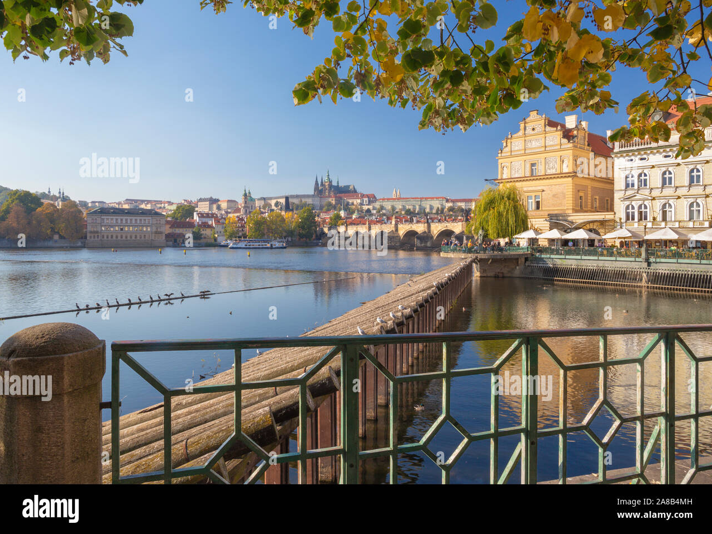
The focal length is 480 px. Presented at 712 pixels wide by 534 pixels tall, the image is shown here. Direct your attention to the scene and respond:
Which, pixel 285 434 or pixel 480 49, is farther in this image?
pixel 285 434

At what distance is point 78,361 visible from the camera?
2.05 m

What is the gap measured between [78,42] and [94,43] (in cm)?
8

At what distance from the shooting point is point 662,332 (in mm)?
3029

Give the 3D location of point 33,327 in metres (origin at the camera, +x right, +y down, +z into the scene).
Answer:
(-1.42, 0.26, 2.10)

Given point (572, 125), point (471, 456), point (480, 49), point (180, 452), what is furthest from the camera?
point (572, 125)

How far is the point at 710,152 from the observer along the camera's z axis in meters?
36.7

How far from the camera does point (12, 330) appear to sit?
20842mm

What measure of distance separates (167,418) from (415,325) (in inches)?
507

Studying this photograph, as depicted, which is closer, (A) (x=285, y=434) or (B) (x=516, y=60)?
(B) (x=516, y=60)

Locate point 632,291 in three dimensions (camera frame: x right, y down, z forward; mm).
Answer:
(19013, 1709, 32567)

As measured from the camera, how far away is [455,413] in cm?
1016

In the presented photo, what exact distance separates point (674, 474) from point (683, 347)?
950mm

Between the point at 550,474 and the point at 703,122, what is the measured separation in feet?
20.4

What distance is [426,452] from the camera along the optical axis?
9.01ft

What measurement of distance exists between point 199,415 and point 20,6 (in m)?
4.60

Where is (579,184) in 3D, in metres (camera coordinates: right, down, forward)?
(23.82, -8.78, 50.62)

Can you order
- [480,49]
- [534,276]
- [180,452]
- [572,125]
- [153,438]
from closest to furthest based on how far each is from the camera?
[480,49]
[180,452]
[153,438]
[534,276]
[572,125]

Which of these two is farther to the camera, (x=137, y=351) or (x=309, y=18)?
(x=309, y=18)

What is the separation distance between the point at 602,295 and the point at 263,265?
142 feet

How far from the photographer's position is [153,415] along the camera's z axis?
690cm

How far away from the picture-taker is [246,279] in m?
44.2

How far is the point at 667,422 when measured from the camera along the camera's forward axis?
323cm
